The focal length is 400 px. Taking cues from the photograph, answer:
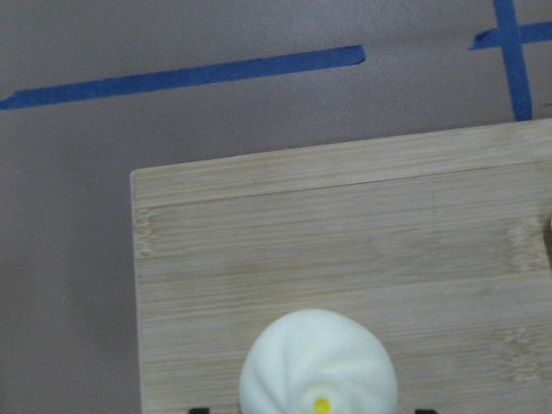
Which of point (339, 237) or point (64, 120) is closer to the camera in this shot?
point (339, 237)

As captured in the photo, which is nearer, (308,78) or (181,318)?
(181,318)

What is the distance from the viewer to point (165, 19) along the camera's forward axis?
20.8cm

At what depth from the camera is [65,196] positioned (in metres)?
0.199

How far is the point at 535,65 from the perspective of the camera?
0.193 meters

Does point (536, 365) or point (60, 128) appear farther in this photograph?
point (60, 128)

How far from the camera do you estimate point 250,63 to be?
202 mm

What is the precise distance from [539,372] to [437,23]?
0.540 feet

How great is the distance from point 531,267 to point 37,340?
0.741 feet

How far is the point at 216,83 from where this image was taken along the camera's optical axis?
0.663 feet

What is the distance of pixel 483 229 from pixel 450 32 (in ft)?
0.328

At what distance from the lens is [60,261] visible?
19.5cm

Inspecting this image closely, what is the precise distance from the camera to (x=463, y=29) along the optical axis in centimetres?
19.7

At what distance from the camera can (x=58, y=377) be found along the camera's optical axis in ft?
0.617

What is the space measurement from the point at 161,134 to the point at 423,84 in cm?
13.1

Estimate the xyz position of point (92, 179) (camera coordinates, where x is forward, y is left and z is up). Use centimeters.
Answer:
(19.9, 9.2, 1.3)

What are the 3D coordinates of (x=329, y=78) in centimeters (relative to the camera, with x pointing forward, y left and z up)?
(19.8, -2.6, 6.3)

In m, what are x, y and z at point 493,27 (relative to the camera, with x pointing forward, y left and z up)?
(0.196, -0.107, 0.088)

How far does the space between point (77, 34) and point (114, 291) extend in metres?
0.136

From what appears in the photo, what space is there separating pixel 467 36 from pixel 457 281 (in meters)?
0.120

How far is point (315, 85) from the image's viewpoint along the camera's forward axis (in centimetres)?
19.8
